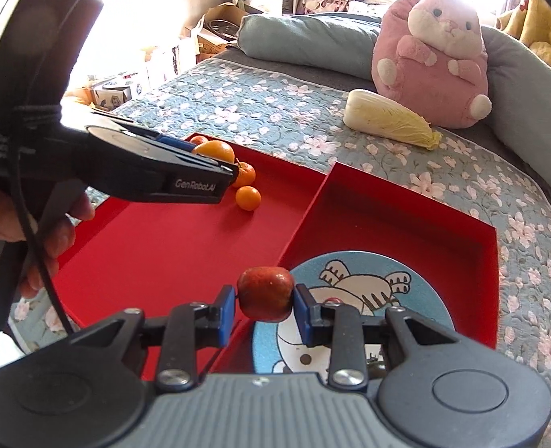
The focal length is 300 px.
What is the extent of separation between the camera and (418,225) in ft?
1.182

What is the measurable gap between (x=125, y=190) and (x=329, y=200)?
32.2cm

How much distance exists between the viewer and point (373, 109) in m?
0.513

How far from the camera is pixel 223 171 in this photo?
15.5cm

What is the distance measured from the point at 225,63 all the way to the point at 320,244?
0.678 metres

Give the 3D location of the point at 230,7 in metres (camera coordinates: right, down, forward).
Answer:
(-0.316, -1.599, 1.769)

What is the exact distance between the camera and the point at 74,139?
90 mm

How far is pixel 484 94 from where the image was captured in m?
0.539

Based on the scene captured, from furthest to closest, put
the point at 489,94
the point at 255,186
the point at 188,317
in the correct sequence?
1. the point at 489,94
2. the point at 255,186
3. the point at 188,317

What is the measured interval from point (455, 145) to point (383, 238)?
0.371m

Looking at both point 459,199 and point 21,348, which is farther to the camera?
point 459,199

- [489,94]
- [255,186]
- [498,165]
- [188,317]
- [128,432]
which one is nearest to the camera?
[128,432]

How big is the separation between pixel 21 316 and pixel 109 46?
62.56 inches

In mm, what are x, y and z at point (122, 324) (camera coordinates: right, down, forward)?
(-45, 30, 77)

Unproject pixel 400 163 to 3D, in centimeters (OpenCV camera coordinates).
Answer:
(22.1, -10.6, 48.9)

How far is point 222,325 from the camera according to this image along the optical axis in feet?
0.312

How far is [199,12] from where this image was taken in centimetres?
173.1

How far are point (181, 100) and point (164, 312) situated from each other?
1.633 feet

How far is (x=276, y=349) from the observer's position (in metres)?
0.264

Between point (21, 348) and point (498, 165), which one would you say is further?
point (498, 165)

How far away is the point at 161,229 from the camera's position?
0.365 metres

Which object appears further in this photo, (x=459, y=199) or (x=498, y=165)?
(x=498, y=165)

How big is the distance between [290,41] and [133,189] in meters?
0.822
